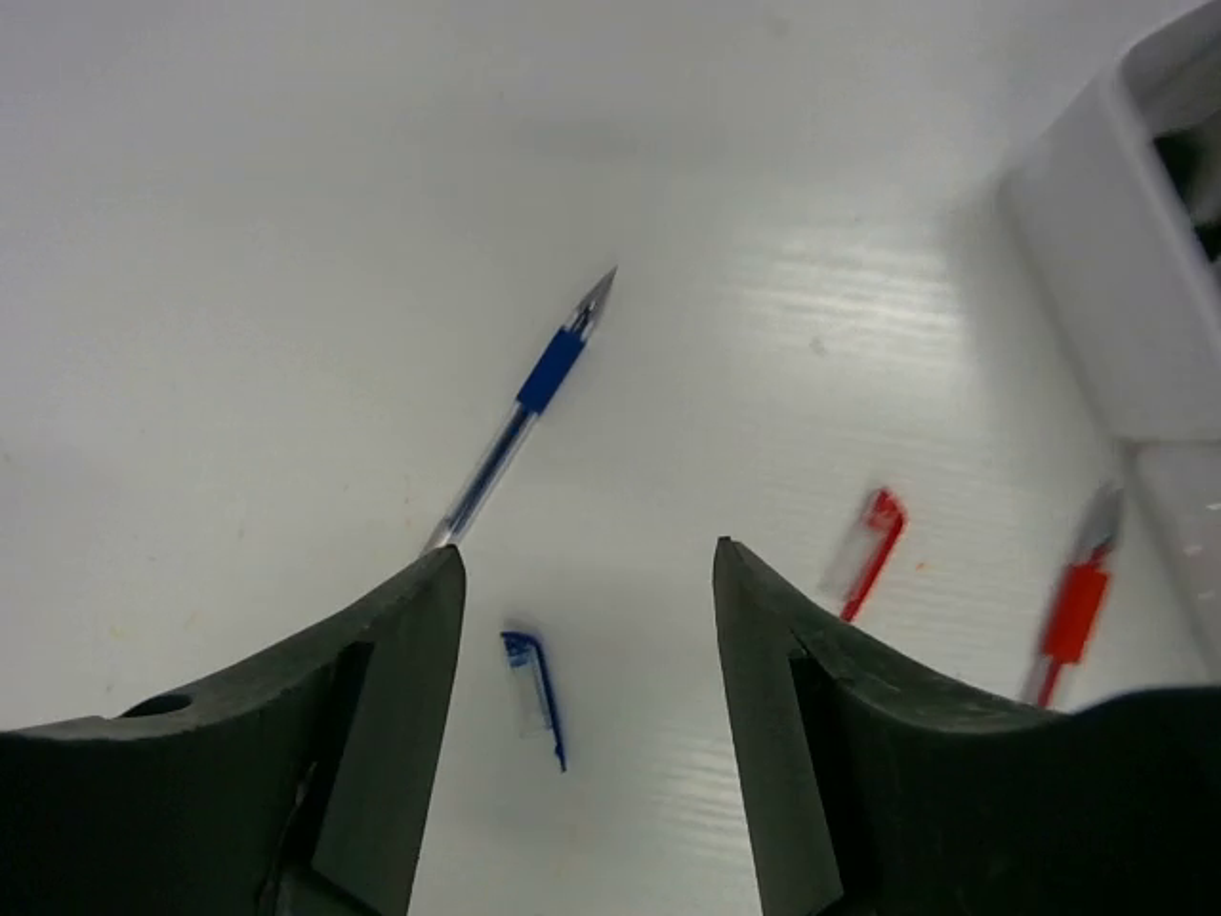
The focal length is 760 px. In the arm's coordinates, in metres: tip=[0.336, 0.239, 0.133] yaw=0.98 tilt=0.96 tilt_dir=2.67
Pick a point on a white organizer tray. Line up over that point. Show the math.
White organizer tray: at (1103, 228)
Where the gripper would land: (652, 543)
Error right in the image ≈ 0.118 m
Error up in the image ≈ 0.075 m
Image right, in the arm's axes = (cos(yaw), sin(yaw)) = (cos(0.98), sin(0.98)) = (0.557, 0.830)
Image up, in the arm's axes = (-sin(yaw), cos(yaw)) = (-0.830, 0.557)
Move = error right · image right + error up · image up = 0.118 · (0.557, 0.830) + 0.075 · (-0.830, 0.557) = (0.003, 0.140) m
New position = tip + move = (0.336, 0.239) + (0.003, 0.140) = (0.339, 0.379) m
Distance to move = √(0.003² + 0.140²) = 0.140 m
Already lined up (within 0.02 m)? 0.140 ≥ 0.02, so no
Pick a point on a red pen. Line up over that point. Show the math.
Red pen: at (1088, 573)
Where the gripper would land: (652, 543)
Error right in the image ≈ 0.131 m
Error up in the image ≈ -0.010 m
Image right, in the arm's axes = (cos(yaw), sin(yaw)) = (cos(0.98), sin(0.98)) = (0.557, 0.830)
Image up, in the arm's axes = (-sin(yaw), cos(yaw)) = (-0.830, 0.557)
Move = error right · image right + error up · image up = 0.131 · (0.557, 0.830) + (-0.010) · (-0.830, 0.557) = (0.081, 0.103) m
New position = tip + move = (0.336, 0.239) + (0.081, 0.103) = (0.417, 0.342) m
Distance to move = √(0.081² + 0.103²) = 0.131 m
Already lined up (within 0.02 m)? 0.131 ≥ 0.02, so no
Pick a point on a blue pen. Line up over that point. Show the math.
Blue pen: at (548, 373)
Where the gripper would land: (652, 543)
Error right in the image ≈ -0.032 m
Error up in the image ≈ 0.057 m
Image right, in the arm's axes = (cos(yaw), sin(yaw)) = (cos(0.98), sin(0.98)) = (0.557, 0.830)
Image up, in the arm's axes = (-sin(yaw), cos(yaw)) = (-0.830, 0.557)
Move = error right · image right + error up · image up = -0.032 · (0.557, 0.830) + 0.057 · (-0.830, 0.557) = (-0.065, 0.005) m
New position = tip + move = (0.336, 0.239) + (-0.065, 0.005) = (0.271, 0.244) m
Distance to move = √((-0.065)² + 0.005²) = 0.065 m
Already lined up (within 0.02 m)? 0.065 ≥ 0.02, so no
